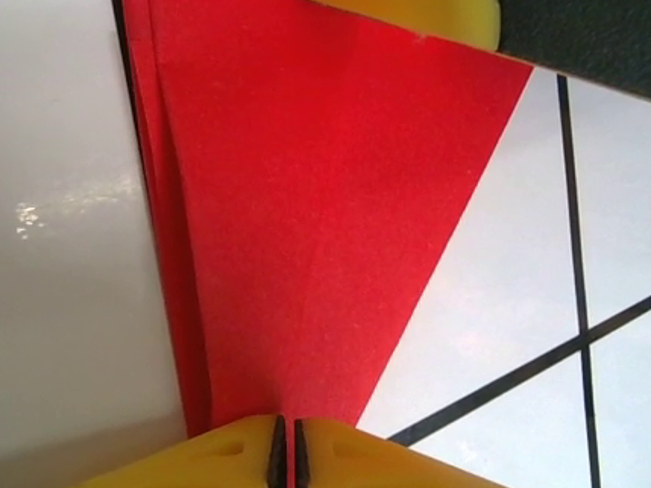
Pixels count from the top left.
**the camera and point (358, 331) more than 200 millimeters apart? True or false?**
False.

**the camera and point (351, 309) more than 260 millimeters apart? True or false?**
False.

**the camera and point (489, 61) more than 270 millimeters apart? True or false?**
False.

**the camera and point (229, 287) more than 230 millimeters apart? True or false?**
False.

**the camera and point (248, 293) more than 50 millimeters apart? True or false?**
True.

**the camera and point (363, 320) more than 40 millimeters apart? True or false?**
True.

